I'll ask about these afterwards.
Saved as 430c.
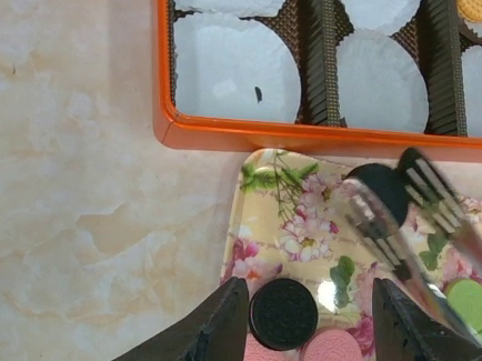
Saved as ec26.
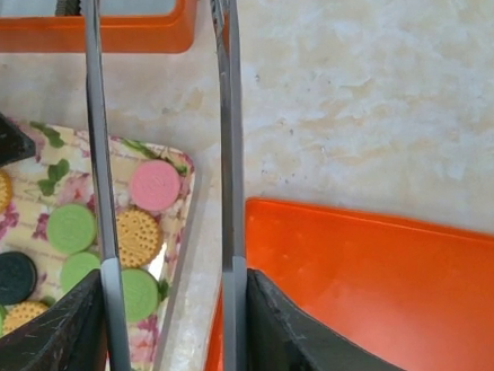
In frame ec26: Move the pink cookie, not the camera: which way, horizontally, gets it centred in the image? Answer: right
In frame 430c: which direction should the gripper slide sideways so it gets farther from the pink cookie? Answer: left
